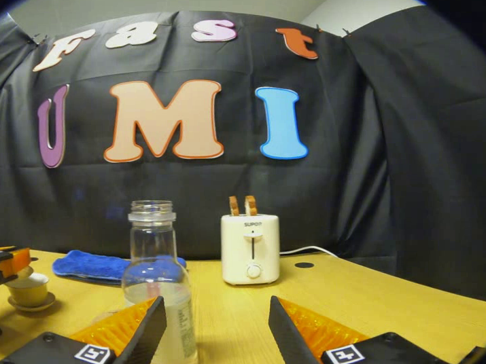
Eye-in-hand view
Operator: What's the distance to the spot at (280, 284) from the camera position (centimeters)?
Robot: 42.7 cm
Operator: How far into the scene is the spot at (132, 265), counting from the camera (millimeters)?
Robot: 152 mm
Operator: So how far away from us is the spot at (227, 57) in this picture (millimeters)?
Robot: 713 mm
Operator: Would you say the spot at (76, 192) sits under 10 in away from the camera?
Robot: no
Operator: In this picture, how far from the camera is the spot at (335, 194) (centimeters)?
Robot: 70.7 cm
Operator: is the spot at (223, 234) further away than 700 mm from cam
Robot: no
